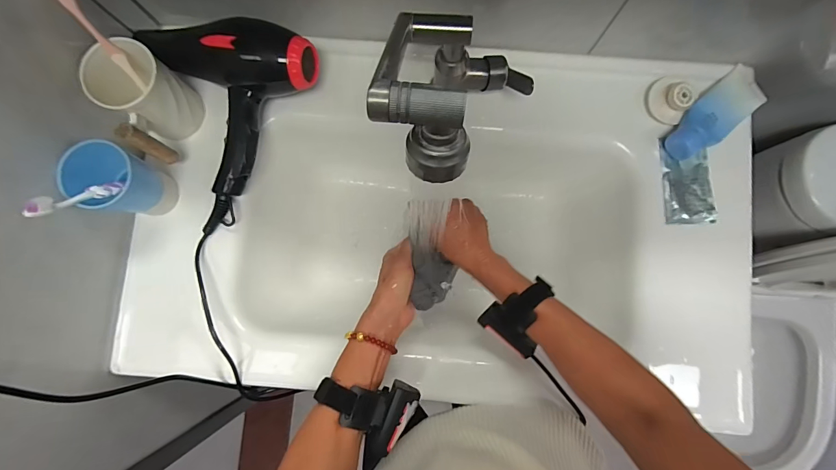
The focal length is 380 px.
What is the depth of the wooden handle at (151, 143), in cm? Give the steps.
Edge pixels: (117, 127), (176, 162)
Actual size ≈ 7.8 cm
Size in the image = √((176 − 117)² + (162 − 127)²) = 69 px
Depth = focal length × actual size / size in the image = 380 × 7.8 / 69 = 43.0 cm
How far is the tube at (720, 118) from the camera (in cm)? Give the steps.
Edge pixels: (665, 151), (754, 73)
Actual size ≈ 14.9 cm
Size in the image = √((754 − 665)² + (151 − 73)²) = 118 px
Depth = focal length × actual size / size in the image = 380 × 14.9 / 118 = 48.0 cm
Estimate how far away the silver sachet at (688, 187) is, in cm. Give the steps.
Edge pixels: (661, 139), (668, 223)
Actual size ≈ 10.8 cm
Size in the image = √((668 − 661)² + (223 − 139)²) = 84 px
Depth = focal length × actual size / size in the image = 380 × 10.8 / 84 = 48.9 cm
